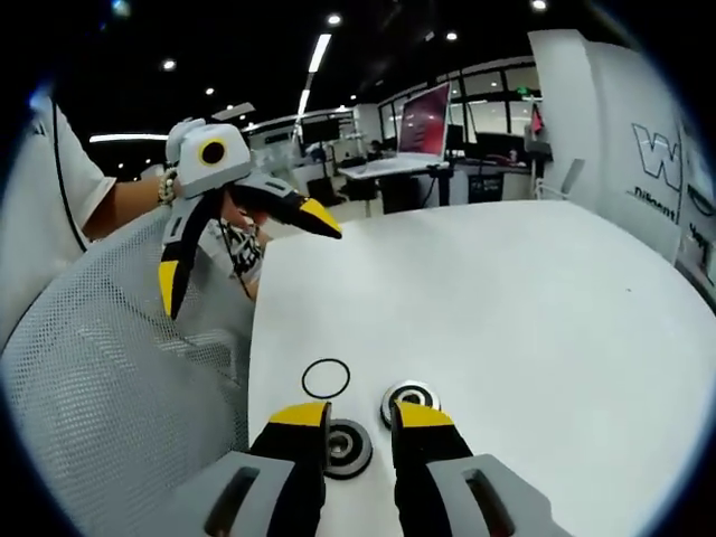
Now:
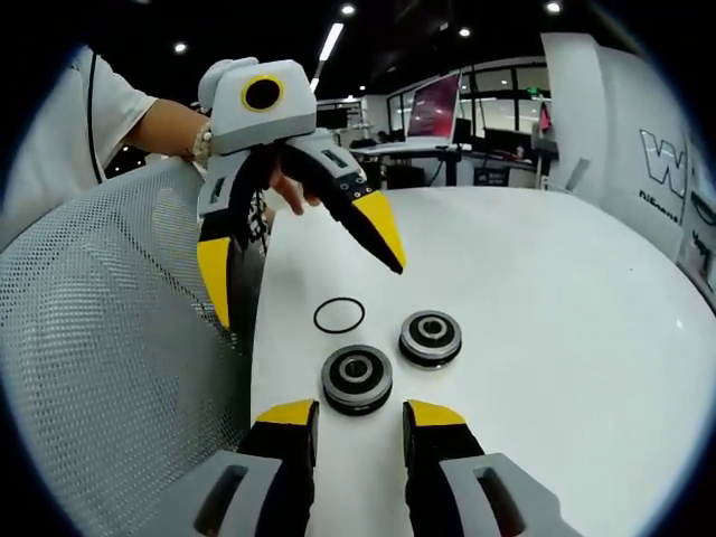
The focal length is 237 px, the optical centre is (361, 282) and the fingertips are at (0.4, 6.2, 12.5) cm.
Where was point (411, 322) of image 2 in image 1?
[391, 392]
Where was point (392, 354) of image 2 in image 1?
[372, 422]
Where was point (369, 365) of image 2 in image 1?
[350, 440]
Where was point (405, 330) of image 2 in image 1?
[385, 400]
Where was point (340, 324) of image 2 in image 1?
[327, 390]
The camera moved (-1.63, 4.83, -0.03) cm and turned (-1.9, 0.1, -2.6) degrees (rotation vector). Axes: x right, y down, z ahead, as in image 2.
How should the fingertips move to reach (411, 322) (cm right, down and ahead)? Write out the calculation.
Match in image 1: (391, 392)
Lens distortion: too large to triangulate
Depth by eye ≈ 15.9 cm
Right of the camera = (x - centre x) * depth / focal length = (411 - 361) * 15.9 / 237 = 3.4 cm
Down from the camera = (y - centre y) * depth / focal length = (322 - 282) * 15.9 / 237 = 2.7 cm
From the fingertips = (right, down, depth) - fingertips = (3.4, 2.7, 15.9) - (0.4, 6.2, 12.5) = (3.0, -3.5, 3.4) cm
Is that point where the fingertips would close? no
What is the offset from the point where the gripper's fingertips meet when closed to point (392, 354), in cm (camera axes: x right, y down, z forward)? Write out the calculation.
Match in image 1: (372, 422)
Lens distortion: too large to triangulate
Depth by eye ≈ 15.9 cm
Right of the camera ≈ 2.1 cm
Down from the camera ≈ 5.0 cm
From the fingertips = (right, down, depth) - fingertips = (2.1, 5.0, 15.9) - (0.4, 6.2, 12.5) = (1.7, -1.2, 3.4) cm
Is that point where the fingertips would close? no
